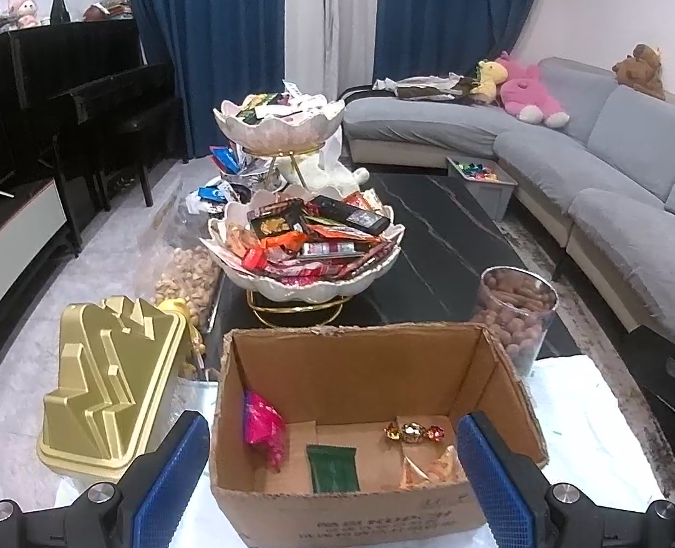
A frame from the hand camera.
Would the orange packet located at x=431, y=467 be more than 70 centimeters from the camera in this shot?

no

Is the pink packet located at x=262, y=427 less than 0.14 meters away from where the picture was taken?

no

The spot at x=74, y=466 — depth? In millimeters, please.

243 millimeters

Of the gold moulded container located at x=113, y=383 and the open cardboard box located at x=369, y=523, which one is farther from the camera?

the gold moulded container

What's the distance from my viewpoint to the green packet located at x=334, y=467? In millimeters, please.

342 millimeters

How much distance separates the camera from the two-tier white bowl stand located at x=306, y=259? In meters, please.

0.49 meters

